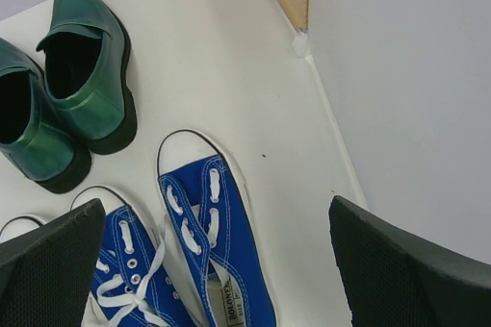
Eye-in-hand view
<question>Once the photo is flipped left to right, which side of the frame holds the shoe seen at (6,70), right or left?</question>
<answer>right</answer>
<question>Treating the image as a 2D array with row 0 at the bottom, is the blue canvas sneaker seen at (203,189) in a lower-numbered row than the shoe?</question>
<answer>yes</answer>
<question>Between the shoe and the blue canvas sneaker, which would min() with key set to pixel x return, the shoe or the blue canvas sneaker?</question>
<answer>the shoe</answer>
<question>Measuring distance in pixels from the image's bottom edge, which of the shoe or the blue canvas sneaker is farther?</question>
<answer>the shoe</answer>
